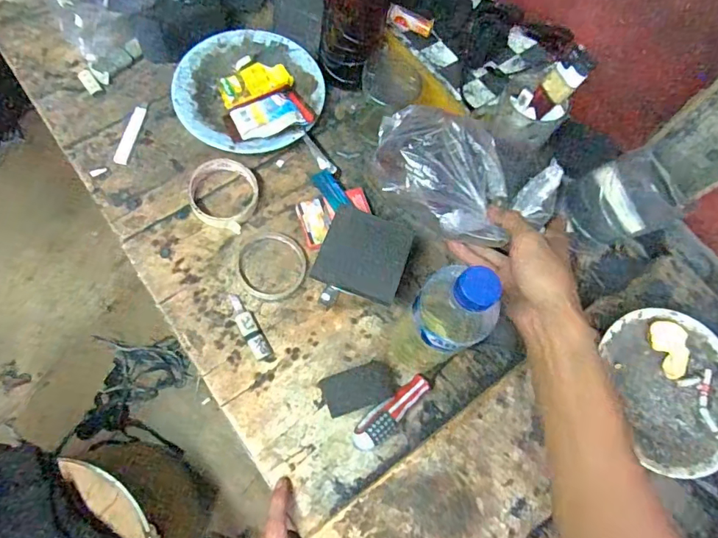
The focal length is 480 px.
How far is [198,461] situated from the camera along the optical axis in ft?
4.16

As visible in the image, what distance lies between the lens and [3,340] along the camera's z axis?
4.062 ft

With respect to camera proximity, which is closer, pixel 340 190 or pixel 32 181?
pixel 340 190

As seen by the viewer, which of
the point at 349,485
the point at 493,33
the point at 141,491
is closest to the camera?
the point at 349,485

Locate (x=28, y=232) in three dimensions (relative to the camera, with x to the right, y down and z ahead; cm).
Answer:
(-99.1, -10.8, 137.3)

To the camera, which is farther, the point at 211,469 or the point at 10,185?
the point at 10,185

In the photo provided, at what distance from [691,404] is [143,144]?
719mm

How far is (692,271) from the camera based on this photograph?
0.63 metres

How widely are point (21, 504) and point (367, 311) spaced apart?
2.240ft

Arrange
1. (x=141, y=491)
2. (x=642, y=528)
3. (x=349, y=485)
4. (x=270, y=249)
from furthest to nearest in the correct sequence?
(x=141, y=491)
(x=270, y=249)
(x=349, y=485)
(x=642, y=528)

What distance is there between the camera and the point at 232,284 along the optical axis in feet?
1.84

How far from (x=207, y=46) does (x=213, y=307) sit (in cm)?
36.2

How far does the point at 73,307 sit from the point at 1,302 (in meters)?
0.18

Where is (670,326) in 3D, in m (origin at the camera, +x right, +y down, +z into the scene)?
(0.351, 0.064, 0.560)

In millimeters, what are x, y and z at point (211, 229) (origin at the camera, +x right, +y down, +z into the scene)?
(-183, -49, 580)

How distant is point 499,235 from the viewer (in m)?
0.46

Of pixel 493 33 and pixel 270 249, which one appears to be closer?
pixel 270 249

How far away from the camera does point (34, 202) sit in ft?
4.62

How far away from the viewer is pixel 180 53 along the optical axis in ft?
2.11

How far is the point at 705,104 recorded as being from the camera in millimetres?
482

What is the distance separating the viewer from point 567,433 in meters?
0.38

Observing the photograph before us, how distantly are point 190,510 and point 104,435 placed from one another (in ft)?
0.98

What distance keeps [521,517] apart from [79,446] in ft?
3.83
